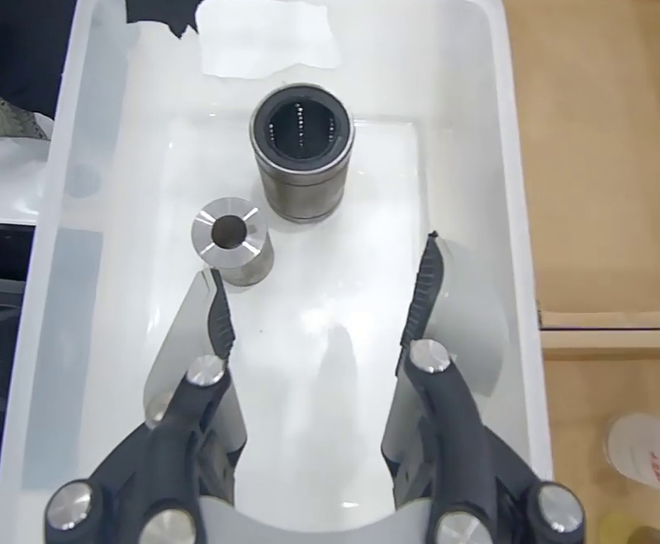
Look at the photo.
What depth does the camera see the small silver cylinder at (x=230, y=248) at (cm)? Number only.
19.8
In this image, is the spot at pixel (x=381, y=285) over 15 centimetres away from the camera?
yes
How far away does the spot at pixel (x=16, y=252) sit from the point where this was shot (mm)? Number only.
530
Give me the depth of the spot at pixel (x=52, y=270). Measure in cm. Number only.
15.0
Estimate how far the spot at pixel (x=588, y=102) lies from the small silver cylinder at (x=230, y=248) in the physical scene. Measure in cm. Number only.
27.4
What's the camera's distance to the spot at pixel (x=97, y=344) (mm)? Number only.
233
